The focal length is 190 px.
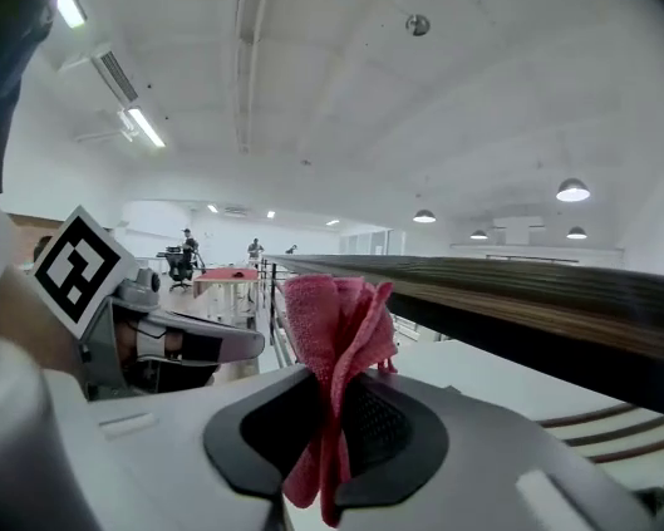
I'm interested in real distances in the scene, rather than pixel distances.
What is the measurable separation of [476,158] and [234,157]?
15.903 ft

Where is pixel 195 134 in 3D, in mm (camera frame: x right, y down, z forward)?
(-2519, -2455, 2676)

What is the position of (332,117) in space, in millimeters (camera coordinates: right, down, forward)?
(-2, -2444, 2691)

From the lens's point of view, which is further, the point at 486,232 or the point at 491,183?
the point at 486,232

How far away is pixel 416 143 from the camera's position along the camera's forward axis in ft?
9.905

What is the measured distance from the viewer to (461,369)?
123.3cm

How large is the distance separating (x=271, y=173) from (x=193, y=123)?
1817 millimetres

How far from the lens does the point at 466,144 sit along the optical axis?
104.81 inches

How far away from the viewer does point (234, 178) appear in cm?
360.3

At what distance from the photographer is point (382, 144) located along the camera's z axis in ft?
10.660

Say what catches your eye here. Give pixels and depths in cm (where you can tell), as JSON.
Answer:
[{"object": "bunched cloth", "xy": [335, 319], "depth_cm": 9.9}, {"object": "handrail", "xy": [536, 294]}]

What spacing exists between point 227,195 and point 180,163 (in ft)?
4.215

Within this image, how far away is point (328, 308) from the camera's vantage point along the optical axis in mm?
100

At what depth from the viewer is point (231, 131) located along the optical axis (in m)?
2.761

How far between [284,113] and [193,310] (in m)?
3.463

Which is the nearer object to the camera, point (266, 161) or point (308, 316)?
point (308, 316)

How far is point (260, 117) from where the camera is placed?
2.648 m

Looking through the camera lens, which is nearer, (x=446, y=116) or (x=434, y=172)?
(x=446, y=116)
